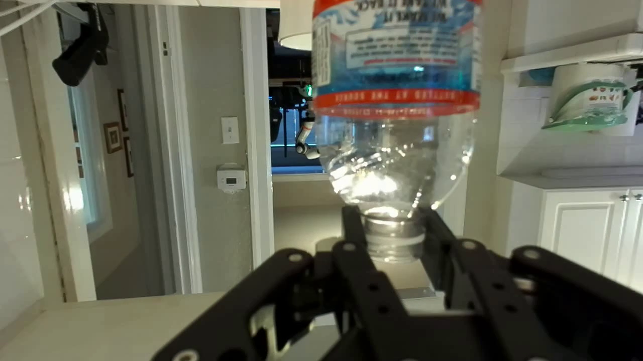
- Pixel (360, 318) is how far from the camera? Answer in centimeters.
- Depth: 8.6 cm.
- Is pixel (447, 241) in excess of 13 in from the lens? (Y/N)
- N.
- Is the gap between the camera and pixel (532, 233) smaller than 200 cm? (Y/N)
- Y.
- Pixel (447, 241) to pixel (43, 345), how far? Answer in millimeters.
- My estimate is 611 mm.
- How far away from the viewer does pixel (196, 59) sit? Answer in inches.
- Somewhere near 55.3 in.
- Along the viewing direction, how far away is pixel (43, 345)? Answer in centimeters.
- Pixel (43, 345) sits about 51.2 cm away.
